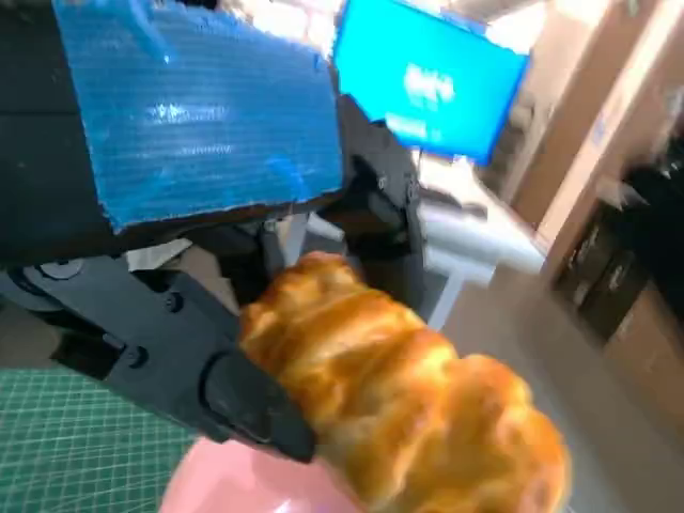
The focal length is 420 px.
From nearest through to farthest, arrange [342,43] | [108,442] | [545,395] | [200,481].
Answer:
[200,481] → [108,442] → [342,43] → [545,395]

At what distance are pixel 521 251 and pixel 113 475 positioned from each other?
938 millimetres

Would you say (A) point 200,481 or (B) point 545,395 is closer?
(A) point 200,481

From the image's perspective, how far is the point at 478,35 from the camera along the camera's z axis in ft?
3.460

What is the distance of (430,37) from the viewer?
3.303 feet

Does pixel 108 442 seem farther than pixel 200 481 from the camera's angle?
Yes

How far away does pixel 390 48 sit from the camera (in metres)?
0.981

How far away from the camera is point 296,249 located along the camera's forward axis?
1218mm

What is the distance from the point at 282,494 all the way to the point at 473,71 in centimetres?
110.4

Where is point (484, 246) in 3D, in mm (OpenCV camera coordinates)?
(344, -31, 1001)

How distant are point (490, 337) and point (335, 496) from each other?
2030 mm

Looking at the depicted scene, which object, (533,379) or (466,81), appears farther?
(533,379)

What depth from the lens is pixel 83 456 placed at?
0.995ft

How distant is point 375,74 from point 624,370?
2.108 m

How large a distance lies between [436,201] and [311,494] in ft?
2.966

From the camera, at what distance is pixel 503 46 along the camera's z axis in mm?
1084

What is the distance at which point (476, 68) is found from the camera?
1.091 meters

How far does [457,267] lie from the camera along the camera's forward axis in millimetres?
1042

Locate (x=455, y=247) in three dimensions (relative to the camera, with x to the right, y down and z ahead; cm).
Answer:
(27.7, -2.8, 101.0)

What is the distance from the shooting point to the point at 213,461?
0.243 metres

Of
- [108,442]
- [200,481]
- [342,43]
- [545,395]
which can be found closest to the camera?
[200,481]

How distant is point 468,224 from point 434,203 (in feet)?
0.367

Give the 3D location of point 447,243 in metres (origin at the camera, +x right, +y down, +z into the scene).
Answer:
(0.255, -0.039, 1.005)
